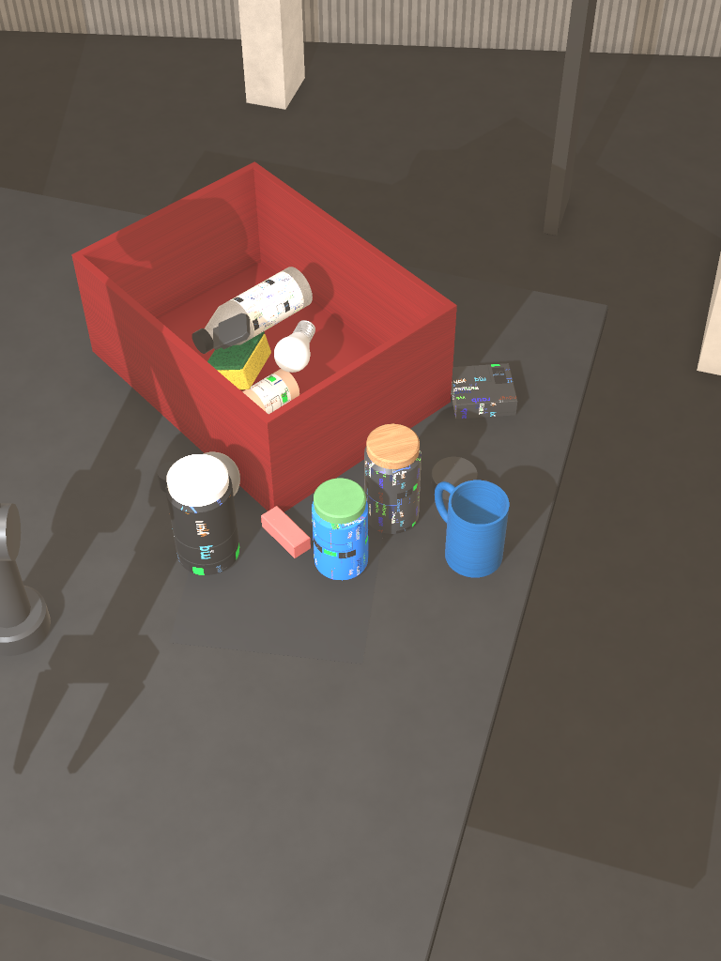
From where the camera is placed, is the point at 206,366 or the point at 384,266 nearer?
the point at 206,366

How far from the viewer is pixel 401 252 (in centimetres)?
321.3

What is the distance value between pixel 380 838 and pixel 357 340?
2.428 feet

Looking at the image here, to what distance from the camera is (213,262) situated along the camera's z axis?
1.87 metres

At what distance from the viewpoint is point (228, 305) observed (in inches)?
66.62

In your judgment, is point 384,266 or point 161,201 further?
point 161,201

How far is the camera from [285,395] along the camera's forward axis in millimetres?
1714

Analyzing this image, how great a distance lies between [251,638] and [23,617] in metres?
0.26

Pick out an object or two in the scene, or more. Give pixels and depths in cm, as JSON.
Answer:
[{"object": "cylinder", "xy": [452, 473], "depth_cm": 164.1}, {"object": "jar", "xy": [340, 528], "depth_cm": 148.0}]

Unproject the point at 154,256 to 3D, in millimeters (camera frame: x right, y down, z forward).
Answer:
(-279, -303, 1780)

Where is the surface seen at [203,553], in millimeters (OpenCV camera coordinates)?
(-182, 84, 1525)

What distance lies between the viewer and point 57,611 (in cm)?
153.1

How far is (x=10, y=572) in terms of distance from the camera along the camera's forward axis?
141.8 cm

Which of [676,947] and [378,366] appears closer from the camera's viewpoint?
[378,366]

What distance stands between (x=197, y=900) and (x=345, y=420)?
590 millimetres

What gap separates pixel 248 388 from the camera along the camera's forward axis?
5.584 ft

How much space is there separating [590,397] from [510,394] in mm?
1206

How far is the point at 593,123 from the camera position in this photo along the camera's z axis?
356.8cm
